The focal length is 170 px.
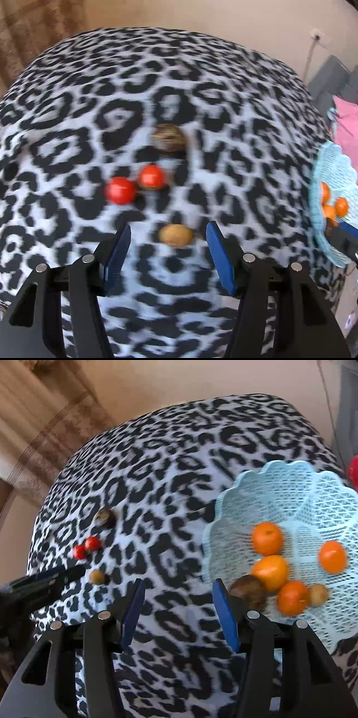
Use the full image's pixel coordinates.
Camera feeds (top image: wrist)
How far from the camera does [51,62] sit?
0.696 feet

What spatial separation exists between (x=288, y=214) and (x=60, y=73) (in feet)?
1.458

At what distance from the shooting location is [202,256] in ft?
0.561

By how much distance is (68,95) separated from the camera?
0.637 feet

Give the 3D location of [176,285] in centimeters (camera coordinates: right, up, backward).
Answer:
(-0.1, -11.3, -15.5)

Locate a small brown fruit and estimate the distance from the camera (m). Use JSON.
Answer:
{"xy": [176, 235], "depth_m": 0.154}

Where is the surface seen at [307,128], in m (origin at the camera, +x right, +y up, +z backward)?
(0.280, 0.110, -0.277)

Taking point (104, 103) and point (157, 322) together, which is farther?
point (104, 103)

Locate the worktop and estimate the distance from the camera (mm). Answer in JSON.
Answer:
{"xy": [143, 97], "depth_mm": 215}

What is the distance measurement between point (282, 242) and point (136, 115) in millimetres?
263

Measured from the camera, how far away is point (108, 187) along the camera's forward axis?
0.523 ft

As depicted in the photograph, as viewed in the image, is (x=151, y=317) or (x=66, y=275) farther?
(x=151, y=317)

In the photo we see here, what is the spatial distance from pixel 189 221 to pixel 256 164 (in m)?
0.123

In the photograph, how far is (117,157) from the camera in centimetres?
18.7

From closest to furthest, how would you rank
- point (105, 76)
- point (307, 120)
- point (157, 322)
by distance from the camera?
point (157, 322)
point (105, 76)
point (307, 120)

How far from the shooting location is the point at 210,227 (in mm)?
116

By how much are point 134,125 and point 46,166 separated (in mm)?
127

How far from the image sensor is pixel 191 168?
0.200 metres

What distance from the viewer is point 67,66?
0.713ft
